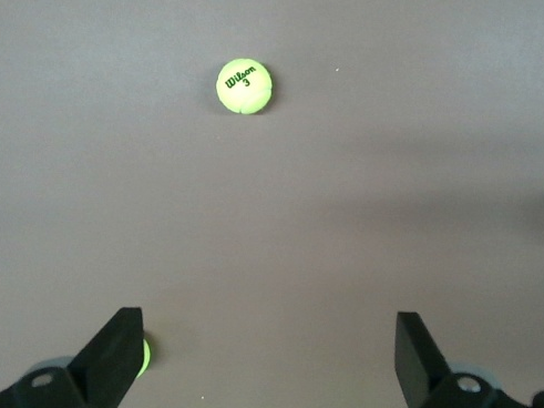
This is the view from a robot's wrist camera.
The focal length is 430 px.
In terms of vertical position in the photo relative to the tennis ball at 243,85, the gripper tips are further down.
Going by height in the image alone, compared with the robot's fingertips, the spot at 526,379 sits lower.
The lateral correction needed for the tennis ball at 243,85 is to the left.
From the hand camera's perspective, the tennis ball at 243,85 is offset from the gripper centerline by 0.135 m up.
